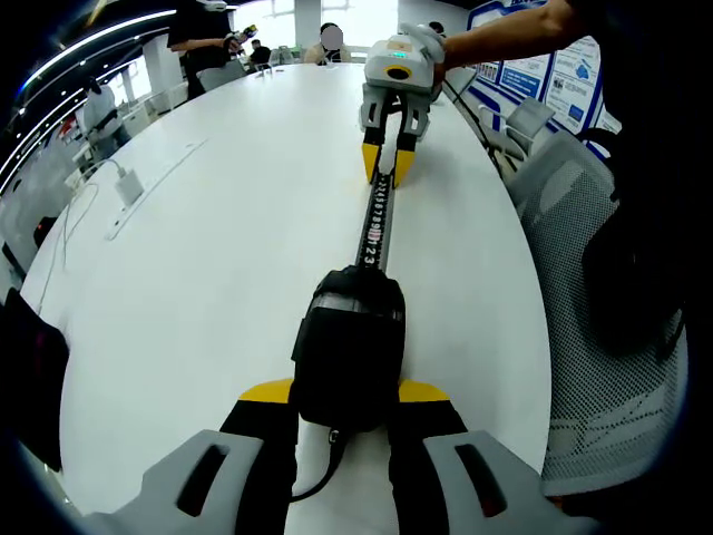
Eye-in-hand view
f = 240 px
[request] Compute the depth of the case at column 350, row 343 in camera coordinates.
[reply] 8.5 cm
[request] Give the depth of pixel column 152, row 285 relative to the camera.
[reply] 18.8 cm
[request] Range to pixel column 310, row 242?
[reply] 22.7 cm
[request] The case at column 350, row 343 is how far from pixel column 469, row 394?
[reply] 13.7 cm
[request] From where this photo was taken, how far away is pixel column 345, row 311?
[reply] 8.9 cm
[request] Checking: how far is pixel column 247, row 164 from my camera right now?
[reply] 31.2 cm
